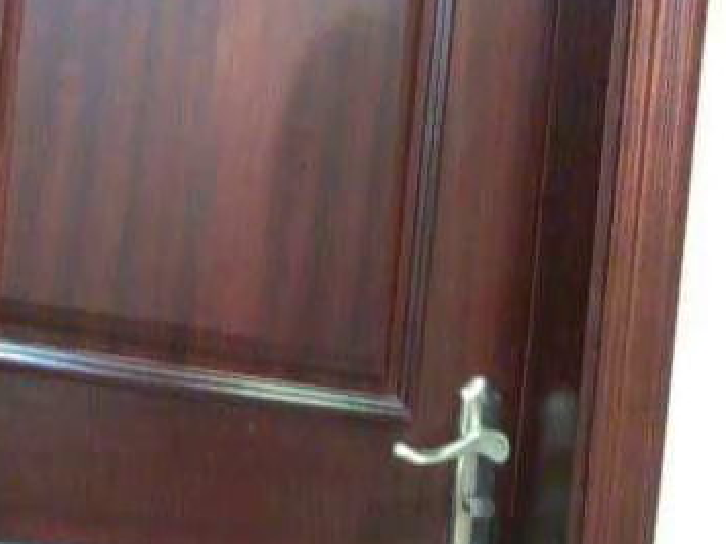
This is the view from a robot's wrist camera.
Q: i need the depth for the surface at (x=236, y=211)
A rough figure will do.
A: Approximately 59 cm
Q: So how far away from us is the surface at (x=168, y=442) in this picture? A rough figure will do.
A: Approximately 56 cm
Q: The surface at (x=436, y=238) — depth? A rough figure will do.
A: Approximately 64 cm
